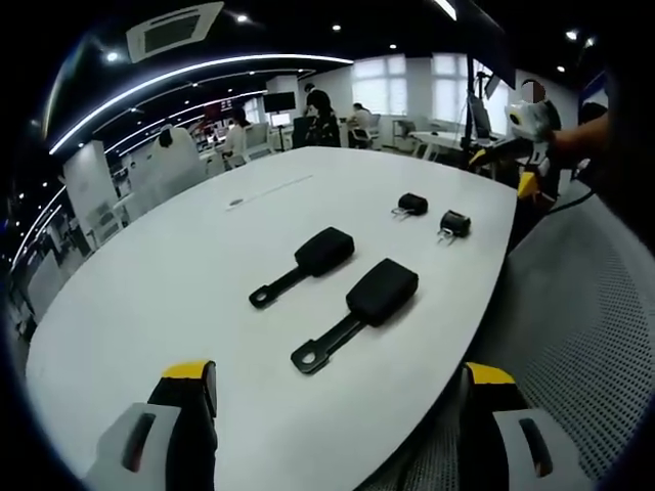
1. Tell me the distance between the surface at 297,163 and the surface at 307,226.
roughly 48.6 cm
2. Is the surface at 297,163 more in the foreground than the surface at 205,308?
No.
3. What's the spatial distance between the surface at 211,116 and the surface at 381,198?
Close to 659.5 cm.
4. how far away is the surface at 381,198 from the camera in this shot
Estimated at 44.8 cm.
